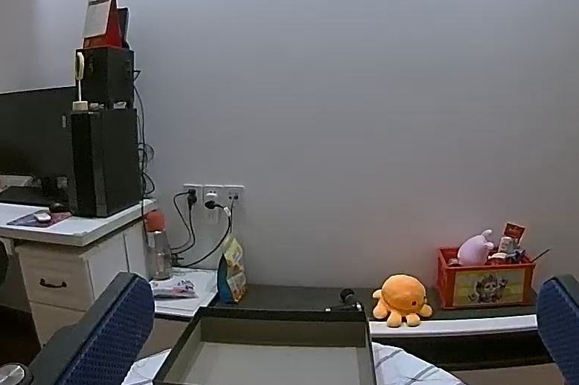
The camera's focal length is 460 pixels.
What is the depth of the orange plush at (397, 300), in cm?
146.6
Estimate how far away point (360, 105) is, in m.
1.64
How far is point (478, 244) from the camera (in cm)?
149.4
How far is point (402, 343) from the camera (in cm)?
132.2
